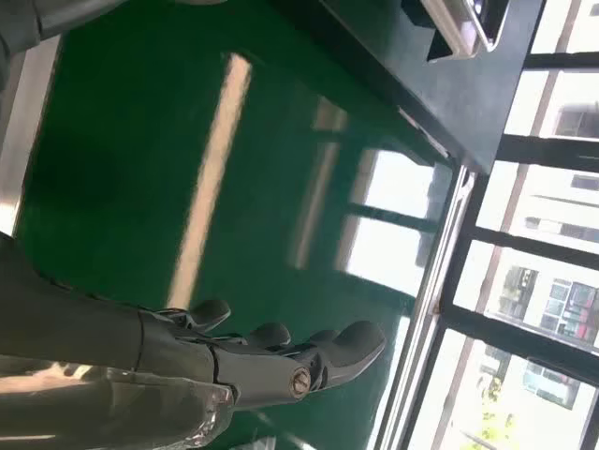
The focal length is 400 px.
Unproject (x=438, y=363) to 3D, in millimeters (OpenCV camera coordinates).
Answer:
(865, 865, 2566)

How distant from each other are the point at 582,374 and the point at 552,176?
3.597 feet

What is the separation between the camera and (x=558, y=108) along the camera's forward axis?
2514 mm

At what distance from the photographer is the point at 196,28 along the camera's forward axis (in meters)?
0.322

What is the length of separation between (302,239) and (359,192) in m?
0.122

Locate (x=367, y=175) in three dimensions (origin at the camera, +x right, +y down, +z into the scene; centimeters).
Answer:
(9.3, -6.8, 56.7)

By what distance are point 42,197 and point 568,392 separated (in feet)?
8.773

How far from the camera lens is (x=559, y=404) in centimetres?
222.1

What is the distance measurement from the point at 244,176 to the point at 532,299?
8.104 feet

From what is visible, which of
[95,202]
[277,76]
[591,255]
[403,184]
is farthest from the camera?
[591,255]

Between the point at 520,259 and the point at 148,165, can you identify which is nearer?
the point at 148,165

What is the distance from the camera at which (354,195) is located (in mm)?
553

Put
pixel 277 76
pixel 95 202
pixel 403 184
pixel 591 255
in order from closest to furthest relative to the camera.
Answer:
1. pixel 95 202
2. pixel 277 76
3. pixel 403 184
4. pixel 591 255

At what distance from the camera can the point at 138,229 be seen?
322 mm

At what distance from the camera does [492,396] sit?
239.3cm

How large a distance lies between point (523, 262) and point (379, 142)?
2255mm

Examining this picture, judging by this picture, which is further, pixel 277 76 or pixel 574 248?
pixel 574 248

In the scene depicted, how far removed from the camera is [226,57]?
1.150 feet

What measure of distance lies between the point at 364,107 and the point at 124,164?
1.070ft

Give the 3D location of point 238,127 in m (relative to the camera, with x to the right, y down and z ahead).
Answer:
(-0.058, -0.092, 0.377)

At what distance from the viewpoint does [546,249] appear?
2.399 meters

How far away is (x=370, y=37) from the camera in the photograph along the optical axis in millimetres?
406

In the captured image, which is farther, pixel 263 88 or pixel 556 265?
pixel 556 265
